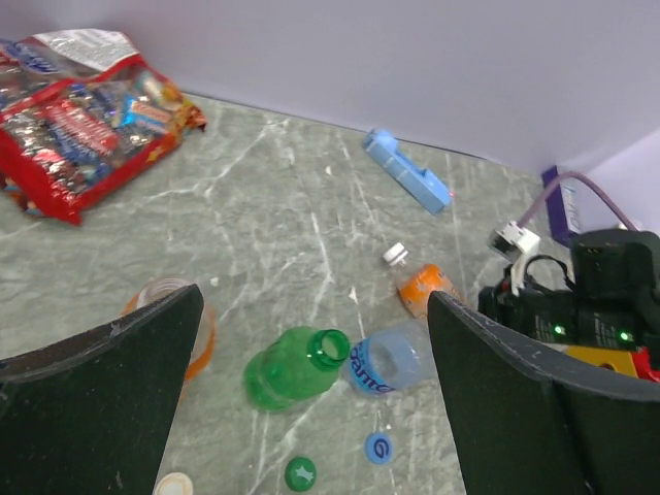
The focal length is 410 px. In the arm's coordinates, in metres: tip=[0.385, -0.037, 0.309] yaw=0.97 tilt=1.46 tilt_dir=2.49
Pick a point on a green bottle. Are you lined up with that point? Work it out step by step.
Green bottle: pixel (299, 366)
Spot straight below the gripper: (184, 420)
Gap right in the picture ≈ 0.062 m
Gap up in the picture ≈ 0.027 m
Picture right, in the arm's axes = (cos(yaw), sin(yaw)) = (cos(0.97), sin(0.97)) = (0.565, 0.825)
Picture up, in the arm's axes = (-sin(yaw), cos(yaw)) = (-0.825, 0.565)
Move = gap right × picture right + gap up × picture up = 0.062 × (0.565, 0.825) + 0.027 × (-0.825, 0.565) = (0.013, 0.066) m
New position = tip + move = (0.385, -0.037) + (0.013, 0.066) = (0.398, 0.029) m
Length of the move = √(0.013² + 0.066²) = 0.067 m
Lined up (within 0.02 m)? 0.067 ≥ 0.02, so no
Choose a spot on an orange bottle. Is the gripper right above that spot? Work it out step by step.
Orange bottle: pixel (416, 283)
Spot straight below the gripper: (184, 420)
Gap right in the picture ≈ 0.237 m
Gap up in the picture ≈ 0.173 m
Picture right, in the arm's axes = (cos(yaw), sin(yaw)) = (cos(0.97), sin(0.97)) = (0.565, 0.825)
Picture up, in the arm's axes = (-sin(yaw), cos(yaw)) = (-0.825, 0.565)
Move = gap right × picture right + gap up × picture up = 0.237 × (0.565, 0.825) + 0.173 × (-0.825, 0.565) = (-0.009, 0.293) m
New position = tip + move = (0.385, -0.037) + (-0.009, 0.293) = (0.376, 0.256) m
Length of the move = √((-0.009)² + 0.293²) = 0.293 m
Lined up (within 0.02 m)? 0.293 ≥ 0.02, so no
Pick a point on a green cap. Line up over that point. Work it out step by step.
Green cap: pixel (301, 469)
Spot straight below the gripper: (184, 420)
Gap right in the picture ≈ 0.116 m
Gap up in the picture ≈ -0.035 m
Picture right, in the arm's axes = (cos(yaw), sin(yaw)) = (cos(0.97), sin(0.97)) = (0.565, 0.825)
Picture up, in the arm's axes = (-sin(yaw), cos(yaw)) = (-0.825, 0.565)
Move = gap right × picture right + gap up × picture up = 0.116 × (0.565, 0.825) + (-0.035) × (-0.825, 0.565) = (0.094, 0.076) m
New position = tip + move = (0.385, -0.037) + (0.094, 0.076) = (0.479, 0.039) m
Length of the move = √(0.094² + 0.076²) = 0.121 m
Lined up to begin with (within 0.02 m)? 0.121 ≥ 0.02, so no
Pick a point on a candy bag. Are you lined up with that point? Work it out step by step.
Candy bag: pixel (90, 116)
Spot straight below the gripper: (184, 420)
Gap right in the picture ≈ -0.157 m
Gap up in the picture ≈ 0.265 m
Picture right, in the arm's axes = (cos(yaw), sin(yaw)) = (cos(0.97), sin(0.97)) = (0.565, 0.825)
Picture up, in the arm's axes = (-sin(yaw), cos(yaw)) = (-0.825, 0.565)
Move = gap right × picture right + gap up × picture up = -0.157 × (0.565, 0.825) + 0.265 × (-0.825, 0.565) = (-0.307, 0.020) m
New position = tip + move = (0.385, -0.037) + (-0.307, 0.020) = (0.078, -0.017) m
Length of the move = √((-0.307)² + 0.020²) = 0.308 m
Lined up (within 0.02 m)? 0.308 ≥ 0.02, so no
